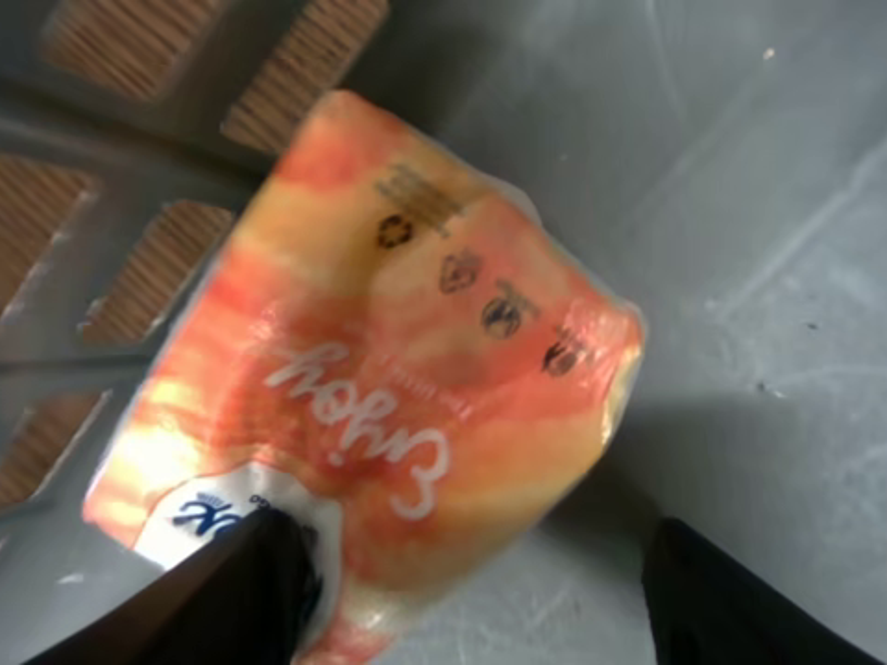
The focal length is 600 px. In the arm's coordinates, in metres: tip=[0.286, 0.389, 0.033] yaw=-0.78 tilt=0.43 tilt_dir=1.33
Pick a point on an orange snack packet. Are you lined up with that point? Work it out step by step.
Orange snack packet: at (383, 394)
Spot straight below the gripper: (464, 546)
Offset right in the image ≈ -0.008 m
Offset up in the image ≈ 0.028 m
Image right, in the arm's axes = (cos(yaw), sin(yaw)) = (cos(-0.78), sin(-0.78)) = (0.711, -0.703)
Image up, in the arm's axes = (-sin(yaw), cos(yaw)) = (0.703, 0.711)
Move = offset right × image right + offset up × image up = -0.008 × (0.711, -0.703) + 0.028 × (0.703, 0.711) = (0.014, 0.026) m
New position = tip + move = (0.286, 0.389) + (0.014, 0.026) = (0.300, 0.415) m
Distance to move = √(0.014² + 0.026²) = 0.030 m
Lined up (within 0.02 m)? 0.030 ≥ 0.02, so no
